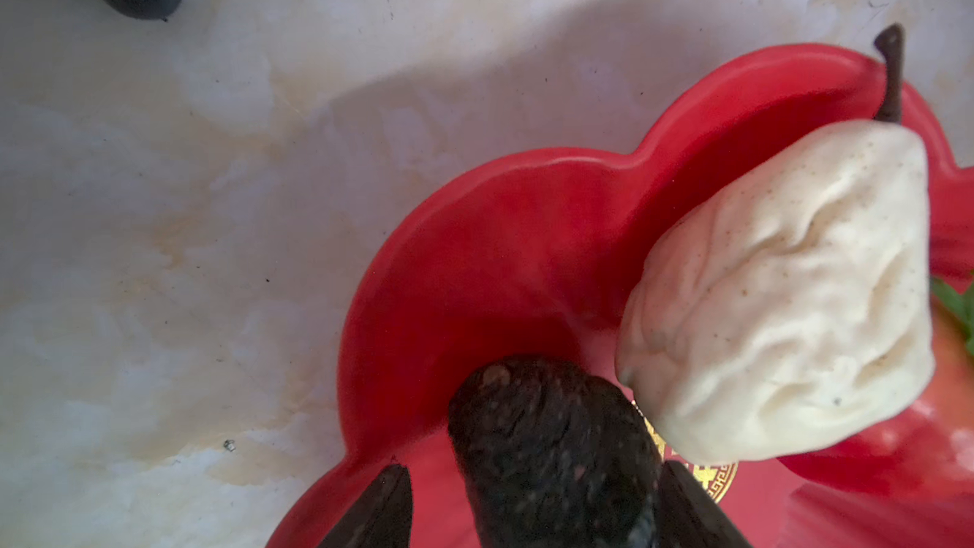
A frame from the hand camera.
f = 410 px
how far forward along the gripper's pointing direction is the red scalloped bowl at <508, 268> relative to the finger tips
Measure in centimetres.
3.1
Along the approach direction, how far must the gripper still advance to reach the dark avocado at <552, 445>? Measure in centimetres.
0.6
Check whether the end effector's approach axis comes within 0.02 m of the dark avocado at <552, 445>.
yes
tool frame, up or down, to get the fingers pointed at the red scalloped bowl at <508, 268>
up
